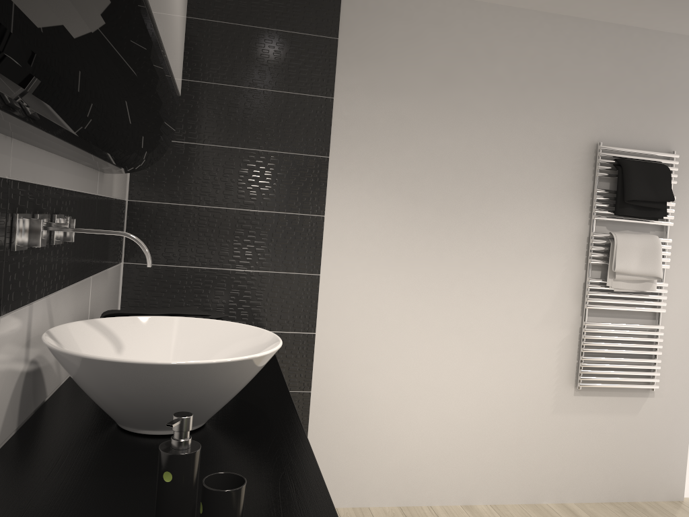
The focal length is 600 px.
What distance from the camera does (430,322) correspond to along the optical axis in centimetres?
296

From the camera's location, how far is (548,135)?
10.0ft

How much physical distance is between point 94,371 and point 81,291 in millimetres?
746

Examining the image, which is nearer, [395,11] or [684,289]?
[395,11]

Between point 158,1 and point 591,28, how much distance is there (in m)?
2.57

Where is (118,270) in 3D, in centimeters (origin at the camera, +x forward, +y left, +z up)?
(256, 97, -13)

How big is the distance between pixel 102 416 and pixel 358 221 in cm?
163

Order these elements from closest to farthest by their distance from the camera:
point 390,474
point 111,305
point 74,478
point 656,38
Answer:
1. point 74,478
2. point 111,305
3. point 390,474
4. point 656,38

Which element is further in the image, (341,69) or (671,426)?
(671,426)

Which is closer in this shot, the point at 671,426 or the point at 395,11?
the point at 395,11

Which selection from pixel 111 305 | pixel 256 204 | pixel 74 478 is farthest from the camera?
pixel 256 204

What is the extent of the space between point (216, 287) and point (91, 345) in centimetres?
121

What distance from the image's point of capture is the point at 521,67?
3011 mm

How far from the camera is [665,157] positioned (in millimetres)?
3195

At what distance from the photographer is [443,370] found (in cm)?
298

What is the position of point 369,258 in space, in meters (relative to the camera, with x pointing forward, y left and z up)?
(2.89, -0.12, -0.09)

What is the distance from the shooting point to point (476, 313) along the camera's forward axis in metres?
3.01

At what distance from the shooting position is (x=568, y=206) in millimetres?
3091

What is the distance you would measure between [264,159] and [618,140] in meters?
1.85

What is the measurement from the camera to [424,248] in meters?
2.94

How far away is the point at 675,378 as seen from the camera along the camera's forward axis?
3.25m

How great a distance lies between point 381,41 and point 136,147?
5.25 ft

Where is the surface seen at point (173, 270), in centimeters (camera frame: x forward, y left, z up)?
(270, 77, -15)
